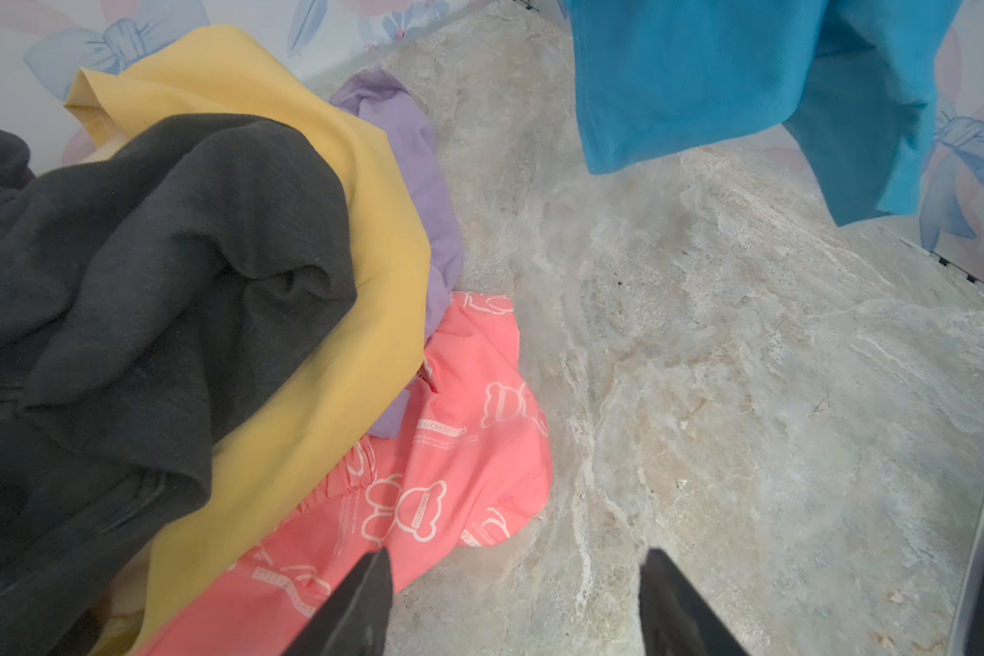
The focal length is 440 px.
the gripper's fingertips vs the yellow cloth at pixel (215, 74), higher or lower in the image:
lower
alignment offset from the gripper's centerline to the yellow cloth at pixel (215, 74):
187 mm to the left, 96 mm up
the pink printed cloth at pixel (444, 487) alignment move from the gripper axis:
41 mm to the left, 115 mm down
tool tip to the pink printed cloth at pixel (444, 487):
182 mm
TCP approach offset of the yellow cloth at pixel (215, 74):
255 mm
